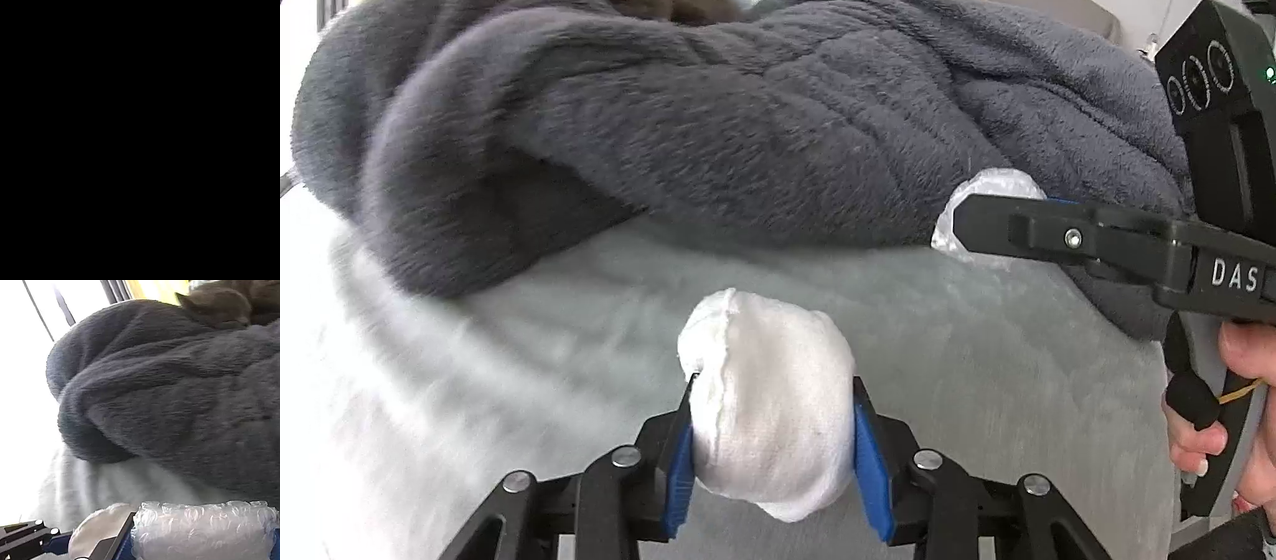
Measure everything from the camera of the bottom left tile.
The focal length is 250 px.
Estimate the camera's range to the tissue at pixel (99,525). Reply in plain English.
The tissue at pixel (99,525) sits 18.2 cm from the camera.

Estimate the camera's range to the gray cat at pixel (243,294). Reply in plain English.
The gray cat at pixel (243,294) sits 34.0 cm from the camera.

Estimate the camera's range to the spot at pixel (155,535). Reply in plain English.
The spot at pixel (155,535) sits 9.1 cm from the camera.

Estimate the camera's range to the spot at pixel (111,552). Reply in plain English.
The spot at pixel (111,552) sits 8.2 cm from the camera.

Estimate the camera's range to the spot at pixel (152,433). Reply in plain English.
The spot at pixel (152,433) sits 20.7 cm from the camera.

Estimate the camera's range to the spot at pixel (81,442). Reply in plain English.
The spot at pixel (81,442) sits 29.1 cm from the camera.

